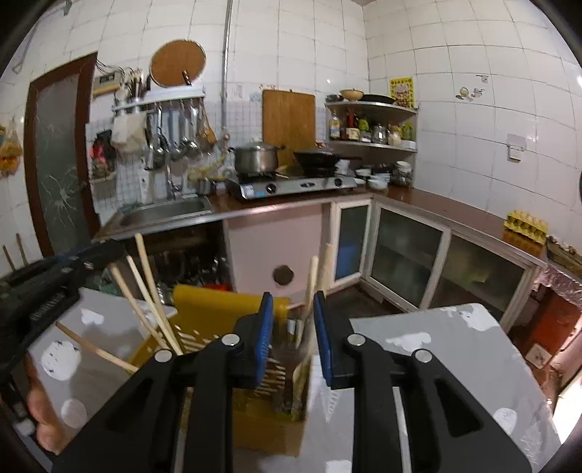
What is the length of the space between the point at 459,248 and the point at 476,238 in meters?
0.130

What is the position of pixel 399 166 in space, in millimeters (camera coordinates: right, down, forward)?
(839, -566, 1543)

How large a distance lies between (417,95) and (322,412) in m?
1.982

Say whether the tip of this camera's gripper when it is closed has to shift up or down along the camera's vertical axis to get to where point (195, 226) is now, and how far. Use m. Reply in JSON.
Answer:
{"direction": "up", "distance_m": 0.094}

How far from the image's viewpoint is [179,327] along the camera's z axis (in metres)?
0.189

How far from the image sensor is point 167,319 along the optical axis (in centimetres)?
18.6

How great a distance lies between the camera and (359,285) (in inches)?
62.93

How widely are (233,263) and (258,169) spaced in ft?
1.631

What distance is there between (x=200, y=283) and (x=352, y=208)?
3.484 ft

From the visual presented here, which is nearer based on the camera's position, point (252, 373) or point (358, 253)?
point (252, 373)

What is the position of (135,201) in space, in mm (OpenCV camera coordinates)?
(-999, -238, 1165)

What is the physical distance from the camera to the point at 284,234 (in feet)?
3.841

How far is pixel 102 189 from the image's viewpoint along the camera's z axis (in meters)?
1.018

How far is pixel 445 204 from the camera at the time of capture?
45.58 inches

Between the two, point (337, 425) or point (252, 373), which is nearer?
point (252, 373)

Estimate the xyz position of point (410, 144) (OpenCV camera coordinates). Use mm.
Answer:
(911, -720, 1444)

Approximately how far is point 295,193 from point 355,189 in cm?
43.1

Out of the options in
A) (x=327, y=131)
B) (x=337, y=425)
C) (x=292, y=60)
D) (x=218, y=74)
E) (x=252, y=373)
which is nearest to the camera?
(x=252, y=373)

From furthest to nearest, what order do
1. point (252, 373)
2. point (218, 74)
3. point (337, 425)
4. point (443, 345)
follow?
point (218, 74), point (443, 345), point (337, 425), point (252, 373)

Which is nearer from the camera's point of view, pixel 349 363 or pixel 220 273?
pixel 349 363

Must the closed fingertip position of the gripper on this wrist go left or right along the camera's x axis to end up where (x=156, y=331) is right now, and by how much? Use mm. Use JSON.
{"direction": "left", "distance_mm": 129}

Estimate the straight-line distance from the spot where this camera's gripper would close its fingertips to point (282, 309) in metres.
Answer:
0.044

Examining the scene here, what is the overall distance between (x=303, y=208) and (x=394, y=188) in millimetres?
800

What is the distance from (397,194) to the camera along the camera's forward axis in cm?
131.3

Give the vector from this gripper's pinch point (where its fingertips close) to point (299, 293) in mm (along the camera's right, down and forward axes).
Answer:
(47, 313, 1267)

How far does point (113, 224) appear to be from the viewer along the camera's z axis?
0.819 m

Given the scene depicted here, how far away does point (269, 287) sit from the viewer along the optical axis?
1255 millimetres
